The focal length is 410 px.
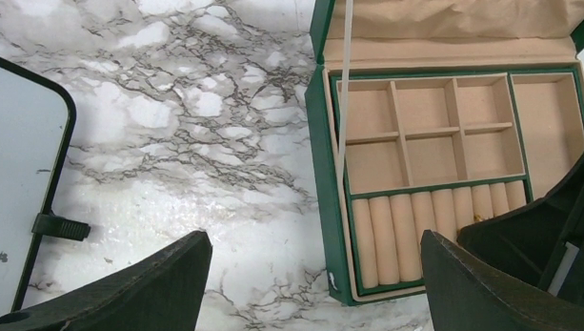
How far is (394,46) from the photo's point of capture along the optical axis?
0.31m

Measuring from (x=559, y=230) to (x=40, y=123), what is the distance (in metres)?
0.33

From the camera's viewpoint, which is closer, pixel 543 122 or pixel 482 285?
pixel 482 285

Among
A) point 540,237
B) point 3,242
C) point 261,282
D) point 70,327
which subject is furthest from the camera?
point 261,282

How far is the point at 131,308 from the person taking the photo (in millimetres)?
92

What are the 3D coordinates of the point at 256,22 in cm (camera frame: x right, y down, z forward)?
(-2.9, -12.1, 36.3)

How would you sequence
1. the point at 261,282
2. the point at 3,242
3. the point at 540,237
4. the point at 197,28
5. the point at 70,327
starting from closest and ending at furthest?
the point at 70,327
the point at 540,237
the point at 3,242
the point at 261,282
the point at 197,28

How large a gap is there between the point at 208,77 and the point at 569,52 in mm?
302

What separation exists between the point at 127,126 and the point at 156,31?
0.08m

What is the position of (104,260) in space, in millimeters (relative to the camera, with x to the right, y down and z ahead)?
(-137, 70, 313)

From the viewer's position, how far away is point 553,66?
323mm

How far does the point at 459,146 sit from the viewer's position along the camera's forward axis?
310mm

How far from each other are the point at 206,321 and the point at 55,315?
253 millimetres

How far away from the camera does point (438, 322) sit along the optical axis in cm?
11.9

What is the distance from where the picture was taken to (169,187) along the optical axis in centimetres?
32.8

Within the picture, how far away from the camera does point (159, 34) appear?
0.35 m

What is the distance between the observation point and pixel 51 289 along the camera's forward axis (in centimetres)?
30.5

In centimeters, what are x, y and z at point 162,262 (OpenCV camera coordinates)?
(-3.4, 2.6, 11.2)

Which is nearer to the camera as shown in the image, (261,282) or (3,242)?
(3,242)

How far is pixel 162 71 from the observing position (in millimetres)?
345

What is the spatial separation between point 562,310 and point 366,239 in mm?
211

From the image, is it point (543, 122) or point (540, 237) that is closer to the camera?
point (540, 237)

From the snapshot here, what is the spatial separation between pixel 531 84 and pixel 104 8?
0.36 metres
